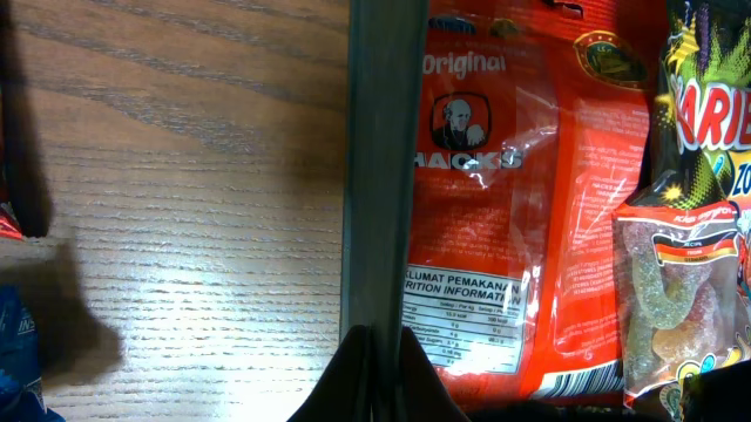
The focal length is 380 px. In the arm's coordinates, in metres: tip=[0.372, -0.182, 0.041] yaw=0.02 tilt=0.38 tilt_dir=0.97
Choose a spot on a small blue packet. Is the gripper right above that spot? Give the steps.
Small blue packet: pixel (25, 369)
Spot straight below the gripper: (353, 299)
Gap right in the image ≈ -0.098 m
Gap up in the image ≈ -0.017 m
Image right, in the arm's axes = (cos(yaw), sin(yaw)) = (cos(0.02), sin(0.02)) = (1.000, 0.020)
Image up, in the arm's axes = (-sin(yaw), cos(yaw)) = (-0.020, 1.000)
Move = gap right × image right + gap up × image up = -0.098 × (1.000, 0.020) + (-0.017) × (-0.020, 1.000) = (-0.098, -0.019) m
Goal = tip + move = (0.372, -0.182) + (-0.098, -0.019) = (0.274, -0.201) m
Distance to move = √((-0.098)² + (-0.019)²) = 0.100 m
Lined up (within 0.02 m)? 0.100 ≥ 0.02, so no
